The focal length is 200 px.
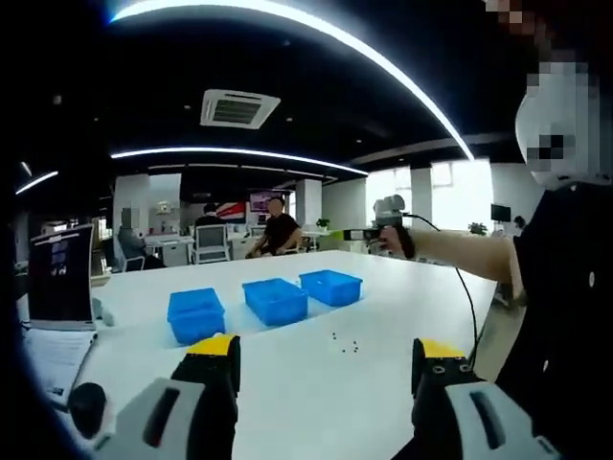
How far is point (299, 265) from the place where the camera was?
100.2 centimetres

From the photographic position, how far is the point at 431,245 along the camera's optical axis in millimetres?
372

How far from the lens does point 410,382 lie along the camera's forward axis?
0.704ft

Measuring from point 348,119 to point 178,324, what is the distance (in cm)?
325.8

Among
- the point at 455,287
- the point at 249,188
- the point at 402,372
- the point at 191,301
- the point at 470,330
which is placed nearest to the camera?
the point at 402,372

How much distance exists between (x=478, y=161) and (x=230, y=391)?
16.884 feet

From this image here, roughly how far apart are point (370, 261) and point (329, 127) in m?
2.780

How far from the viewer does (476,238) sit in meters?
0.301

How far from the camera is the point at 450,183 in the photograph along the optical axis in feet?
12.586

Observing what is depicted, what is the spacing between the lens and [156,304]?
428 mm

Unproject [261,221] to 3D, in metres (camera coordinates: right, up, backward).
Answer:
(-1.125, 0.485, -3.661)

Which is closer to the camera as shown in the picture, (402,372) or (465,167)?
(402,372)

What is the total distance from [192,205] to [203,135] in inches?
89.68

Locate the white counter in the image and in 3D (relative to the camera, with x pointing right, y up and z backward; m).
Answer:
(288, 383), at (-0.044, -0.186, -0.230)

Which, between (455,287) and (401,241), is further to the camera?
(455,287)

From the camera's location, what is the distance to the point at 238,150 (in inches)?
131.70

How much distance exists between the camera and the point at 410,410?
164 mm

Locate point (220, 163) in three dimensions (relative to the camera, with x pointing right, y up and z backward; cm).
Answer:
(-243.9, 205.2, -418.0)
